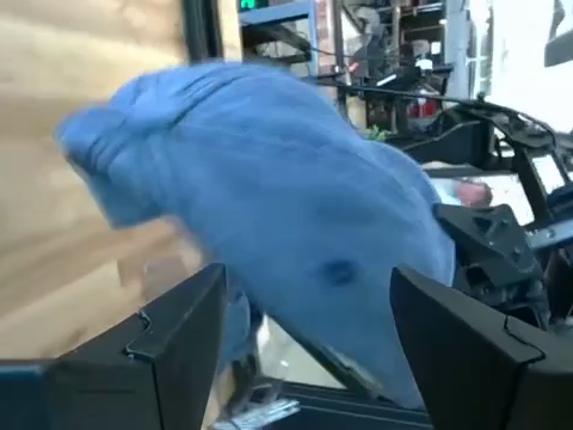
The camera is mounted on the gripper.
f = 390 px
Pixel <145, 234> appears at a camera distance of 44.9 cm.
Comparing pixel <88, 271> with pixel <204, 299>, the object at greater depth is pixel <88, 271>.
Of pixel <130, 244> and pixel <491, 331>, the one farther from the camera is pixel <130, 244>.
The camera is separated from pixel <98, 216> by 38.2 cm.
